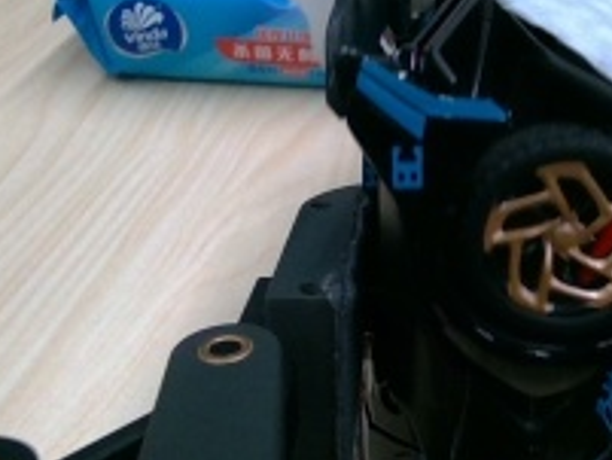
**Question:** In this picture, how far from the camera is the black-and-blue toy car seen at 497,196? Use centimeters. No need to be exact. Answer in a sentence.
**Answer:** The distance from the camera to the black-and-blue toy car seen at 497,196 is 7 cm.

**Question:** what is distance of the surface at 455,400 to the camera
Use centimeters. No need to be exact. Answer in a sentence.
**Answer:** Relative to the camera, the surface at 455,400 sits at a depth of 8 cm.

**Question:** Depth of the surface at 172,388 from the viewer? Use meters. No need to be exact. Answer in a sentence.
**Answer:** Seen from the camera, the surface at 172,388 lies at a depth of 0.07 m.

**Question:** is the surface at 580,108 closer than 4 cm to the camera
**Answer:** Nope

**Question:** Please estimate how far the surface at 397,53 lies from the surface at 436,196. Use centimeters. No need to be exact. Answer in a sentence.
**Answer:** The distance from the surface at 397,53 to the surface at 436,196 is 2 cm.

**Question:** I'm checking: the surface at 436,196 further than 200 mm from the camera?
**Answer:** Nope

